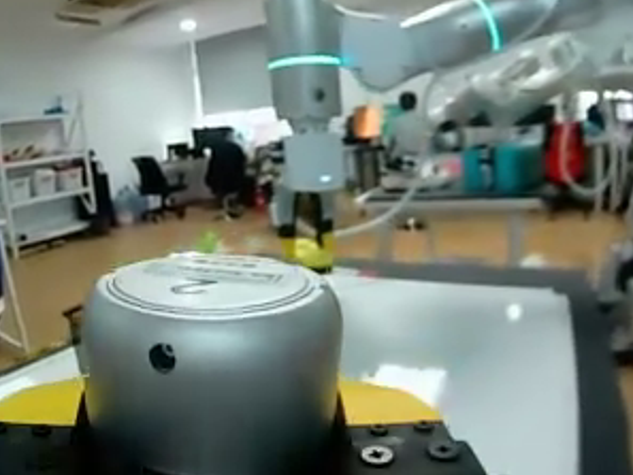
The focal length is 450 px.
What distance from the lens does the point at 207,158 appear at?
18.580ft

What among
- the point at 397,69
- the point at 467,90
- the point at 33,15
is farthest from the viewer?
the point at 33,15

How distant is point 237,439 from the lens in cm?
7.1

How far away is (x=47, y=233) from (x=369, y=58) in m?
4.844

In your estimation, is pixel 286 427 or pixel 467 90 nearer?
pixel 286 427

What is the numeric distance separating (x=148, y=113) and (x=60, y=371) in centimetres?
566.5

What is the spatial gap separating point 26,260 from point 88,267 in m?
0.861

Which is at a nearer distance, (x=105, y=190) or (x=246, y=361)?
(x=246, y=361)

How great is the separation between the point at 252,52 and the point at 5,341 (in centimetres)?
462.3

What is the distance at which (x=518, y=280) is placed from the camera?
0.696 m

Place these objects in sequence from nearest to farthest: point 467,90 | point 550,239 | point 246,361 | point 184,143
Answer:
point 246,361 < point 467,90 < point 550,239 < point 184,143

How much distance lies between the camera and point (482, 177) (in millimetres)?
1561

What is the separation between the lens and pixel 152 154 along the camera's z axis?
222.61 inches

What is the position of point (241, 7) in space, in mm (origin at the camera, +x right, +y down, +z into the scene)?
(-770, -2619, 4629)

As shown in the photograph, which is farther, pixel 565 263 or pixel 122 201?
pixel 122 201

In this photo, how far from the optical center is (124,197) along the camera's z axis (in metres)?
5.335

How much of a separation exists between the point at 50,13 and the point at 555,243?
208.36 inches

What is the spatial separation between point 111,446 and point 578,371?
19.28 inches

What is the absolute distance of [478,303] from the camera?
630 mm

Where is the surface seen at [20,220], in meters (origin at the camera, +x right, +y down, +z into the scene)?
(-3.232, -0.126, 4.210)

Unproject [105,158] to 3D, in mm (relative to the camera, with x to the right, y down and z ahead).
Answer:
(-2600, -962, 5108)

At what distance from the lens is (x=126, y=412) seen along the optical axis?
70mm

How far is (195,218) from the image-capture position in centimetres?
541.0
